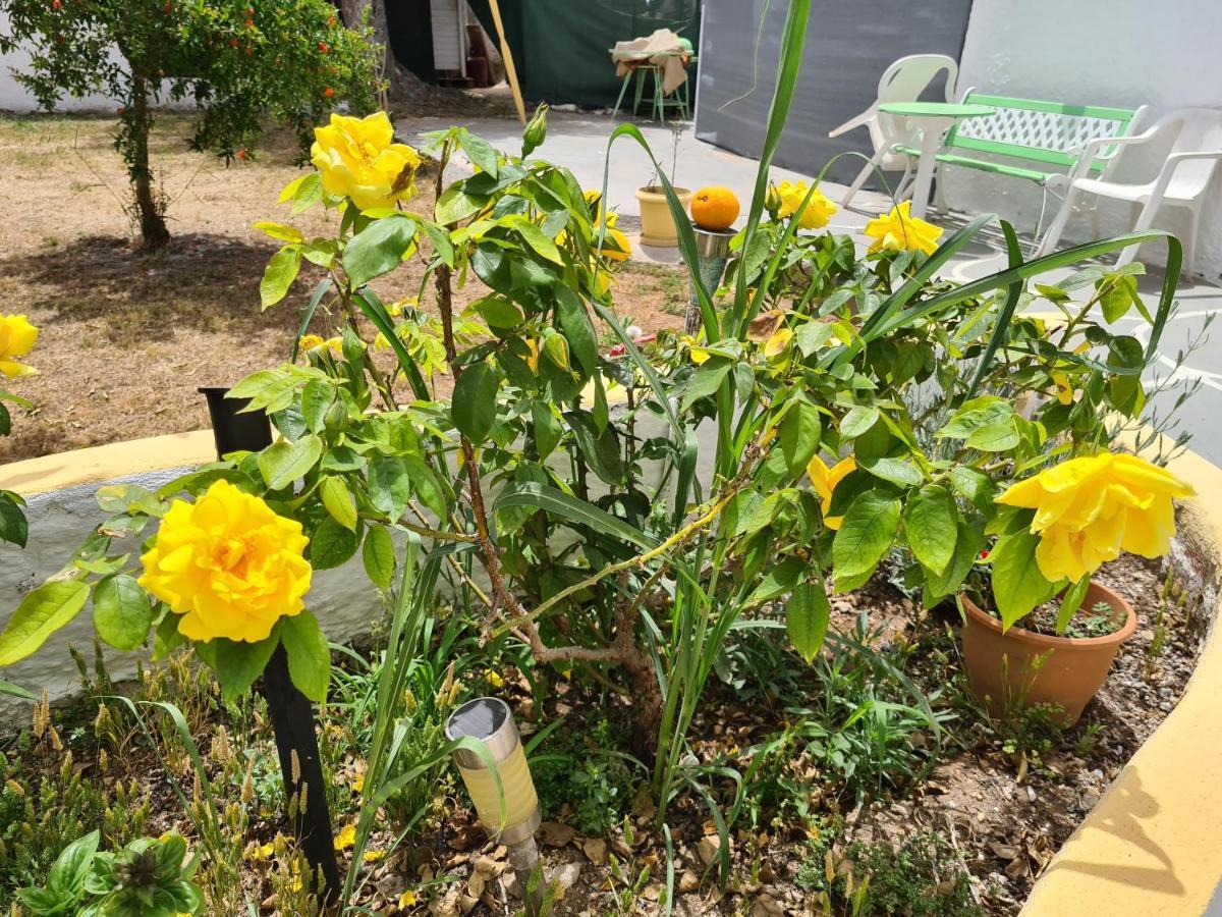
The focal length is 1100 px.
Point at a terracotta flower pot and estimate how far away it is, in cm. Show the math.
Position in the image: (1040, 660)
Endpoints: (967, 668), (1131, 635)
Span in the image = sqrt((1131 - 967)^2 + (668 - 635)^2) = 167 px
Real span: about 20.8 cm
Distance = focal length * real span / span in the image = 1100 * 20.8 / 167 = 137.0 cm
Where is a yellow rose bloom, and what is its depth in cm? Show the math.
Position in the image: (1099, 511)
Endpoints: (996, 501), (1193, 491)
Span in the image = sqrt((1193 - 996)^2 + (501 - 491)^2) = 197 px
Real span: about 14.3 cm
Distance = focal length * real span / span in the image = 1100 * 14.3 / 197 = 79.8 cm
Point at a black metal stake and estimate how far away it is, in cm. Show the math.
Position in the image: (283, 687)
Endpoints: (225, 390), (328, 900)
Span in the image = sqrt((328 - 225)^2 + (900 - 390)^2) = 520 px
Real span: about 48.6 cm
Distance = focal length * real span / span in the image = 1100 * 48.6 / 520 = 102.8 cm
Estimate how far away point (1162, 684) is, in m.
1.457
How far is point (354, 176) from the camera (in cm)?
87.2
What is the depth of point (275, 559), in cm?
75.0
